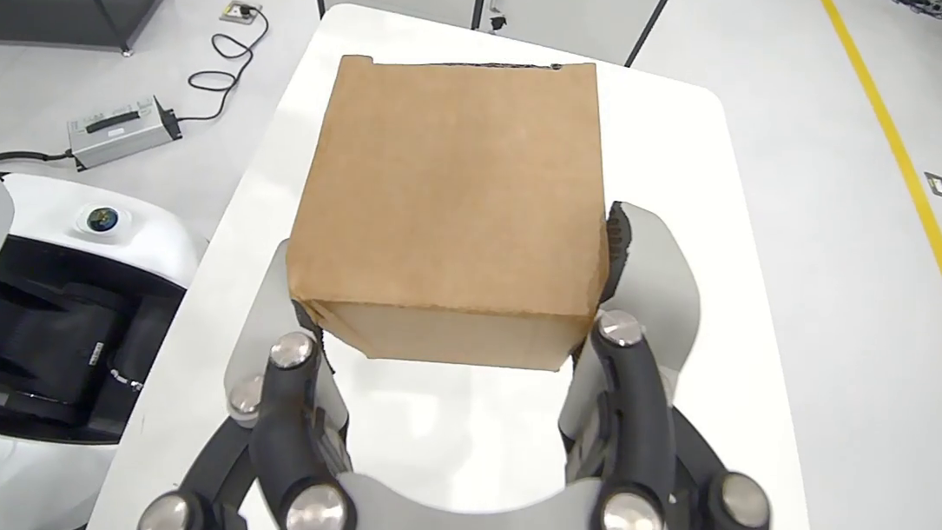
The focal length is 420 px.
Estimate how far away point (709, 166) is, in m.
0.546
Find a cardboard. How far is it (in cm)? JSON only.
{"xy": [451, 232], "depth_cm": 10.4}
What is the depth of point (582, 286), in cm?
9.8
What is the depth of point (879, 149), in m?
1.662
